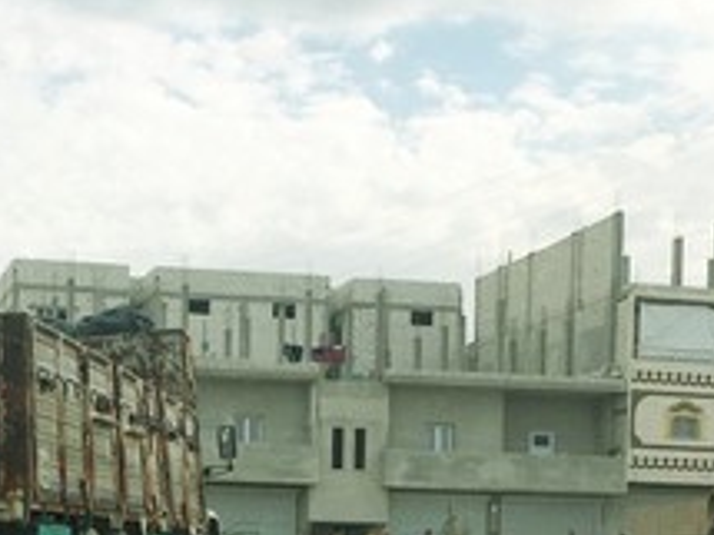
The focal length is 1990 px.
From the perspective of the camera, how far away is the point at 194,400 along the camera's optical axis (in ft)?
59.0

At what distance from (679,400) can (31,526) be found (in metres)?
56.2

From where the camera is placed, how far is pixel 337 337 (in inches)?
3013

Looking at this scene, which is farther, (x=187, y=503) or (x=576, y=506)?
(x=576, y=506)

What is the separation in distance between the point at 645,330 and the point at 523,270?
1401 cm

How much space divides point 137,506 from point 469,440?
173 ft

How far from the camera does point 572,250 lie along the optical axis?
246 feet

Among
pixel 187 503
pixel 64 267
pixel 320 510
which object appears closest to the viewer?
pixel 187 503

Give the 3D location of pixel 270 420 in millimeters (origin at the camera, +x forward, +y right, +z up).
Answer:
(65115, -2831, -5005)

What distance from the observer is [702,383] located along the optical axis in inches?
2648

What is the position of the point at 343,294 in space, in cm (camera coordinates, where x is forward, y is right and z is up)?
(7750, -53, -104)

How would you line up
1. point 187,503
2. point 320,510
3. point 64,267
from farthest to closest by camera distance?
1. point 64,267
2. point 320,510
3. point 187,503

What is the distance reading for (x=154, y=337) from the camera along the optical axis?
55.8 ft

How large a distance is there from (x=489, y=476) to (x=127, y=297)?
16.3m

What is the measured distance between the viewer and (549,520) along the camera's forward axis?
6561 centimetres

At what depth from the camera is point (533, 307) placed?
78.9 meters

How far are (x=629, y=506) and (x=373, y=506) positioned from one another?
338 inches

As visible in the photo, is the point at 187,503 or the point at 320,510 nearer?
the point at 187,503

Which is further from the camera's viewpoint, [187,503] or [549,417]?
[549,417]

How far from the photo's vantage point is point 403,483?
210 feet

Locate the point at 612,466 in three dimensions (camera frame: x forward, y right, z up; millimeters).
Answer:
(65398, 8299, -6502)

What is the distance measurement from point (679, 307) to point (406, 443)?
10.2 metres

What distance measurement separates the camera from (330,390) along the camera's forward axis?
65236mm
